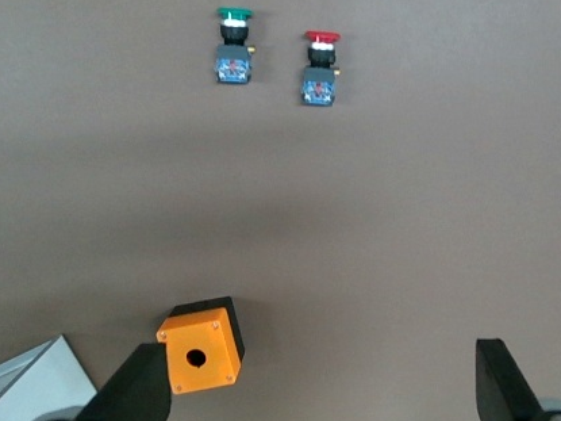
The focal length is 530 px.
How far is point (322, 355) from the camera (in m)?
0.651
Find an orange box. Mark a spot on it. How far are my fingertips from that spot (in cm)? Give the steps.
Where the fingertips would meet: at (322, 349), depth ≈ 16.4 cm
Orange box: at (199, 333), depth ≈ 57.6 cm
Ahead = object depth - fingertip depth = 57.6 - 16.4 = 41.2 cm
Right of the fingertips ≈ -16.4 cm
Down from the fingertips ≈ 13.3 cm
Total distance = √(ahead² + right² + down²) = √(41.2² + (-16.4)² + 13.3²) = 46.3 cm
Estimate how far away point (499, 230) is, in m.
0.625
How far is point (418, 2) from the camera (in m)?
0.574
